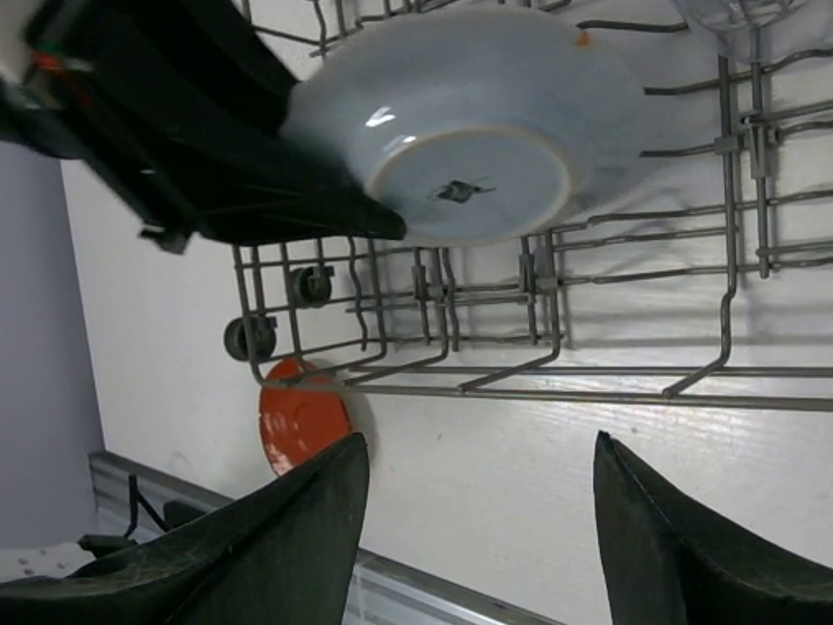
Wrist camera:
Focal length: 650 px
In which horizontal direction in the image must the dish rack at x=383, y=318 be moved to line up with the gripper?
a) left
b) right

b

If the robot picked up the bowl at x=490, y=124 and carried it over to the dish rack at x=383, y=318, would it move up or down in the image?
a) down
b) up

a

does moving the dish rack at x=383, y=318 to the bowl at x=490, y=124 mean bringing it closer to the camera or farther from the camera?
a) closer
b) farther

a

